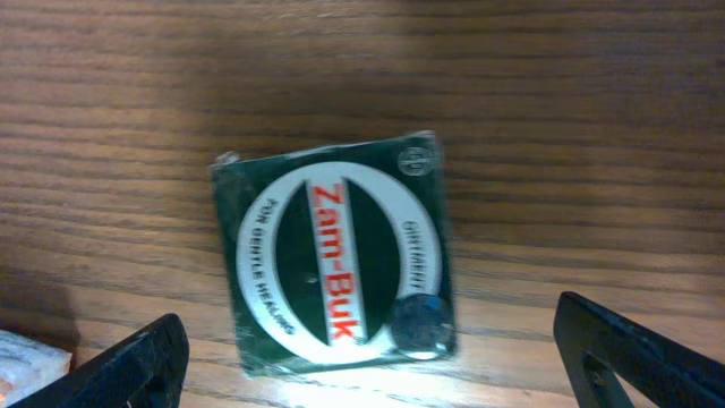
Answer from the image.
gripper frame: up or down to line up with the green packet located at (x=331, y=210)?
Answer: Up
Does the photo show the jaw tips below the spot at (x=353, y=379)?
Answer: No
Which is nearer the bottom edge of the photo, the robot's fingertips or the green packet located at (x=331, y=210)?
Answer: The robot's fingertips
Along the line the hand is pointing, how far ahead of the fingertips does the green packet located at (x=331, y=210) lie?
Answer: Approximately 17 mm
